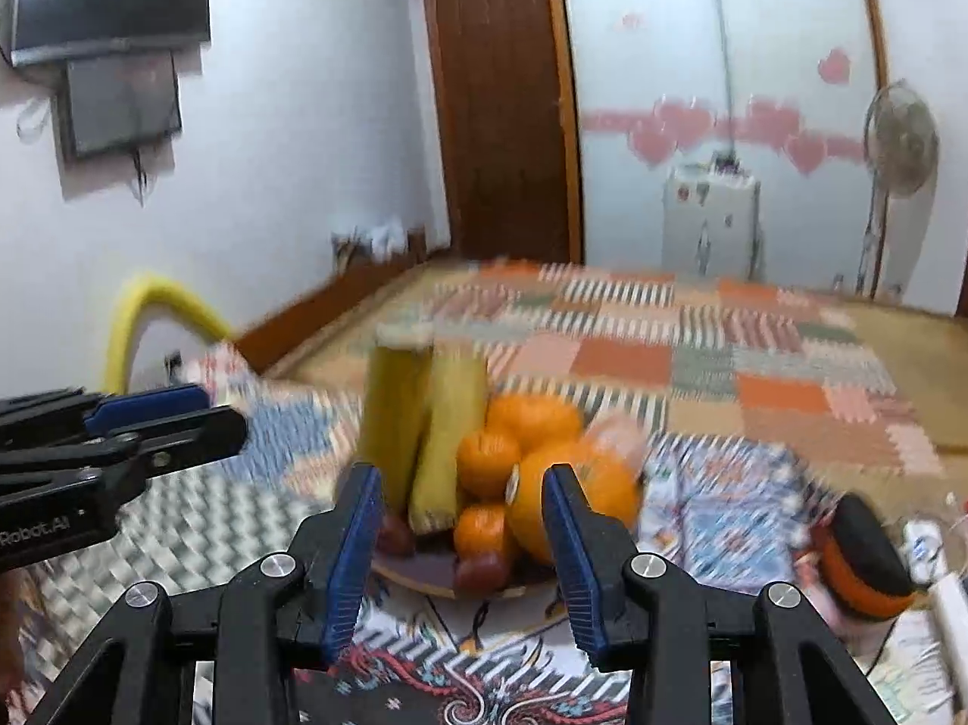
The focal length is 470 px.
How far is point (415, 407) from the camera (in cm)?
25.3
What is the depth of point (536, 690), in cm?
17.5
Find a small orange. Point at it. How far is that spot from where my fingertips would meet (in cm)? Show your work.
Where the fingertips would meet: pixel (461, 494), depth ≈ 12.9 cm
Small orange: pixel (486, 458), depth ≈ 23.4 cm
Ahead = object depth − fingertip depth = 23.4 − 12.9 = 10.5 cm
Right of the fingertips ≈ 1.3 cm
Down from the fingertips ≈ 1.1 cm
Distance = √(ahead² + right² + down²) = √(10.5² + 1.3² + 1.1²) = 10.6 cm
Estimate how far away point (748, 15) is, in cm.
128.1
